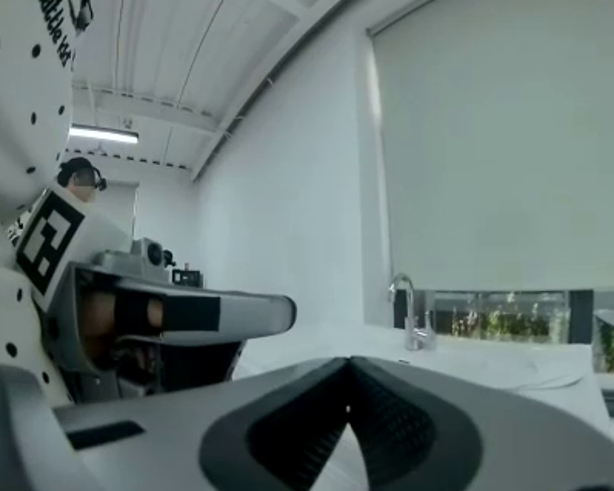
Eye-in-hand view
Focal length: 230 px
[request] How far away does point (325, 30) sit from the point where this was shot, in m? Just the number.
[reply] 1.278
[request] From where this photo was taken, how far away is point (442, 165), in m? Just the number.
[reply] 0.807
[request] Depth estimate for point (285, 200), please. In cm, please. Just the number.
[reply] 145.2
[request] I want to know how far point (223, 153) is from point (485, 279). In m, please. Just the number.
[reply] 2.981
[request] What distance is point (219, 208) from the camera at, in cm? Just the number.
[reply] 269.2
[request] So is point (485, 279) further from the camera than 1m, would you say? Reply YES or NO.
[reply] NO
